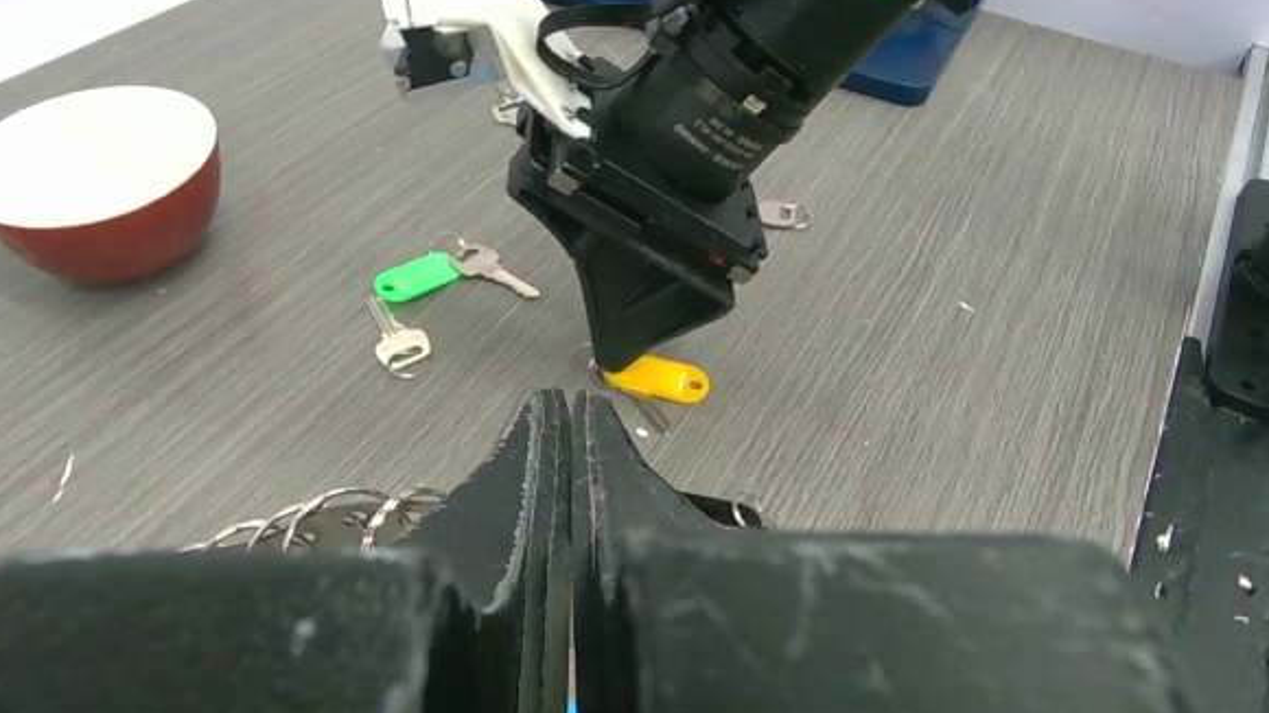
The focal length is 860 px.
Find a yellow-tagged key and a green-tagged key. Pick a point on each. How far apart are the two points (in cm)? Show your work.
Yellow-tagged key: at (666, 379), depth: about 39.0 cm
Green-tagged key: at (434, 270), depth: about 43.9 cm
Offset across the image: about 12.5 cm
Depth offset = 43.9 - 39.0 = 4.9 cm
Total distance = sqrt(offset across the image^2 + depth offset^2) = sqrt(12.5^2 + 4.9^2) = 13.4 cm
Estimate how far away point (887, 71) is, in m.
0.598
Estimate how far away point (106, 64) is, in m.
0.595
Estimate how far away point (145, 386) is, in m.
0.386
